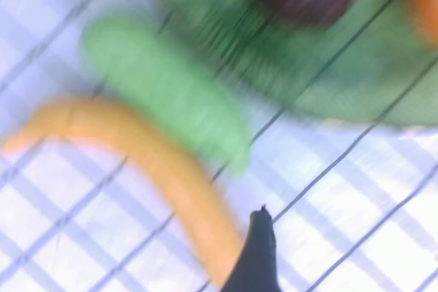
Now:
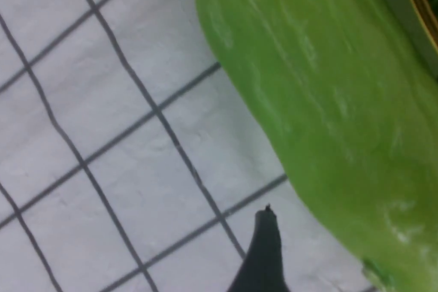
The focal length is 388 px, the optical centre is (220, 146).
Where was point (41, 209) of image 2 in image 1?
[24, 172]
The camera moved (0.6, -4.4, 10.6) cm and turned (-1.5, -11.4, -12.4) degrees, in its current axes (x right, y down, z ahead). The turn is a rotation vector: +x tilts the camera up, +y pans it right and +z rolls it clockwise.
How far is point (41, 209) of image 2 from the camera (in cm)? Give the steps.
In image 1: (24, 172)
Lens distortion: small
With the camera's turn undone = (24, 172) rotated by (1.5, 11.4, 12.4) degrees = (113, 129)
Parallax in y = 129 - 209 = -80 px
Pixels from centre = 129 - 146 = -17 px
Depth = (focal length * move down - pixels from centre * move ahead) / parallax = (388 * (-4.4) - (-17) * 10.6) / (-80) = (-1707.2 - (-180.2)) / (-80) = -1527 / (-80) = 19.1 cm
